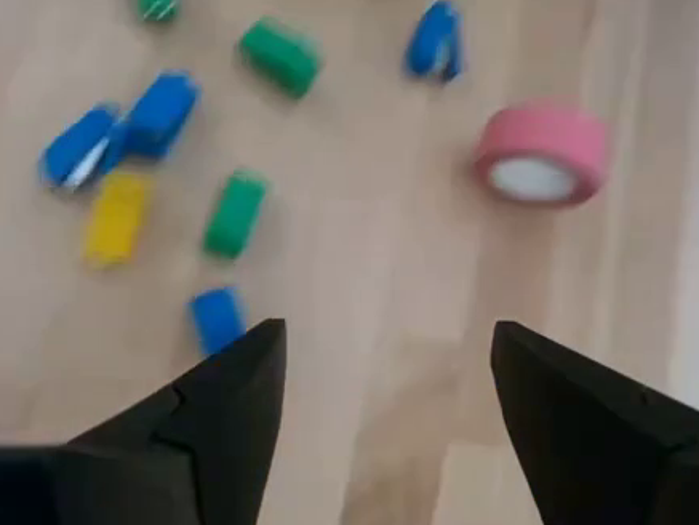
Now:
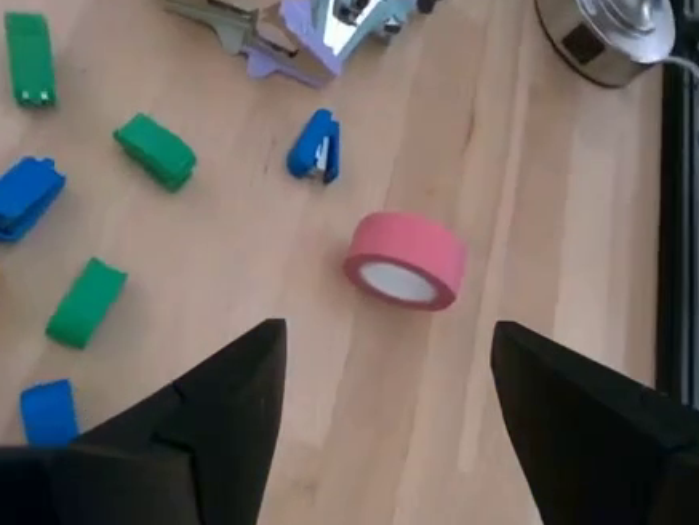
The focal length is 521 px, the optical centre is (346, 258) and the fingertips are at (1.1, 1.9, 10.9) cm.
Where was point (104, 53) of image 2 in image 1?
out of view
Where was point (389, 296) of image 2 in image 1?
[522, 196]
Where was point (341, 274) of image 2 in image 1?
[471, 176]
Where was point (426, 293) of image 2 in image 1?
[564, 188]
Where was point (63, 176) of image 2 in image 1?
[199, 89]
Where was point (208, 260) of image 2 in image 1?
[339, 168]
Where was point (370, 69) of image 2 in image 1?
out of view
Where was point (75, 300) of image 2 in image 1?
[224, 213]
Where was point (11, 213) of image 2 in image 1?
[160, 128]
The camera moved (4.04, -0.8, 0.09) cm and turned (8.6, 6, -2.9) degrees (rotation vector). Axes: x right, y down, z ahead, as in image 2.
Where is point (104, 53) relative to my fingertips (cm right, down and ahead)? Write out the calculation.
In image 1: out of view, so can't triangulate
Estimated depth ~ 26.5 cm
Right of the camera ~ -12.5 cm
Down from the camera ~ -10.5 cm
Offset = (right, down, depth) - fingertips = (-12.5, -10.5, 26.5) - (1.1, 1.9, 10.9) = (-13.6, -12.4, 15.6) cm
Between the fingers? no
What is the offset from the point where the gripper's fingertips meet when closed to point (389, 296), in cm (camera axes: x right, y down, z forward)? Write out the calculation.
In image 1: (522, 196)
Lens distortion: small
Without the rotation = (522, 196) rotated by (-8.6, -6, 2.9) degrees = (463, 283)
Parallax in x = 463 - 389 = 74 px
Pixels from centre = 463 - 346 = 117 px
Depth = (focal length * move right - pixels from centre * move ahead) / parallax = (521 * 4.04 - 117 * 0.09) / 74 = (2104.84 - 10.53) / 74 = 2094.31 / 74 = 28.3 cm
Right of the camera = (x - centre x) * depth / focal length = (389 - 346) * 28.3 / 521 = 2.3 cm
Down from the camera = (y - centre y) * depth / focal length = (296 - 258) * 28.3 / 521 = 2.1 cm
Offset = (right, down, depth) - fingertips = (2.3, 2.1, 28.3) - (1.1, 1.9, 10.9) = (1.2, 0.2, 17.4) cm
Between the fingers? no
